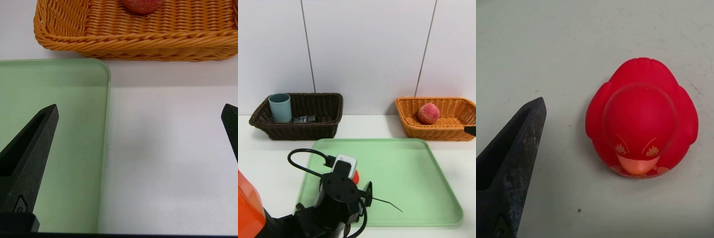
Farther one, the surface at [706, 237] or the surface at [551, 184]? Tell me briefly.
The surface at [551, 184], I'd say.

Who's closer to the camera, the surface at [593, 187] or the small red duck toy @ [642, 118]? Answer in a sentence.
The small red duck toy @ [642, 118] is closer to the camera.

Tell me which of the surface at [530, 191] and the surface at [513, 100] sits nearer to the lens. Answer in a sentence.
The closer one is the surface at [530, 191].

Can you tell if the surface at [592, 91] is closer to the camera than the surface at [662, 82]? Yes or no?
no

How far from the surface at [551, 184] is the small red duck toy @ [642, 118] (cm)? Tell me briefly.
6.0cm or so.

The surface at [530, 191] is how far from the surface at [513, 100] (cm)? Tell me briefly.
Straight line: 4.9cm.

need distance the surface at [662, 82] to the surface at [593, 187]
Give it in cm. Tell me briefly.
5.4cm or so.

